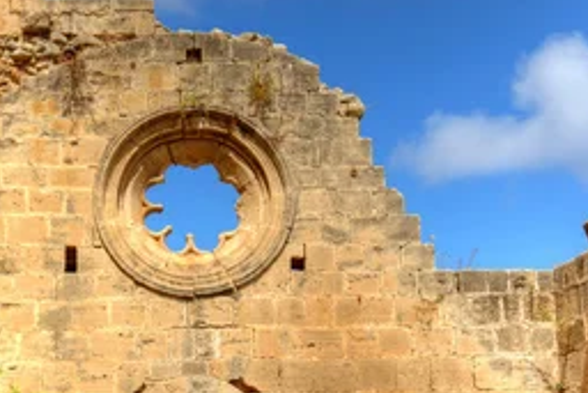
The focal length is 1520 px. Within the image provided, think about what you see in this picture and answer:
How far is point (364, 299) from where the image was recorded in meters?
13.3

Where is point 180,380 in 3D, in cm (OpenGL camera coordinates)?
(-97, -158, -1300)

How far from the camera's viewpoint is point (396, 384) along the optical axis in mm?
13168

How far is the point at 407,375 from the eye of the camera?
13207mm

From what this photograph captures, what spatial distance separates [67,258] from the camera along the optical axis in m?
13.2

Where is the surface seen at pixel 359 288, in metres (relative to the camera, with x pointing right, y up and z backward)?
(0.57, -0.80, -13.35)

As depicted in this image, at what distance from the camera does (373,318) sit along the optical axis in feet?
43.6

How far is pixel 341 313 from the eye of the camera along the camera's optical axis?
13278mm

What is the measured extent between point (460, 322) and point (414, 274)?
0.58 metres

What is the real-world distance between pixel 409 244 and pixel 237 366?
1878 millimetres

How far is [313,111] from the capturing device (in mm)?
13686

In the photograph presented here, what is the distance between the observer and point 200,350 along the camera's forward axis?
1309 cm

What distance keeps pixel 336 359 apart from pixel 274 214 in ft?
4.59

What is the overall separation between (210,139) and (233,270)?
49.2 inches

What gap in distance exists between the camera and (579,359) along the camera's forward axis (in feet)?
42.7

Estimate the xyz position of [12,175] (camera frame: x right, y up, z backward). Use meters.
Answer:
(-2.47, 0.18, -13.26)

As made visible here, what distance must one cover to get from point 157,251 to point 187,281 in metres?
0.40

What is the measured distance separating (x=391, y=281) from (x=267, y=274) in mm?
1089
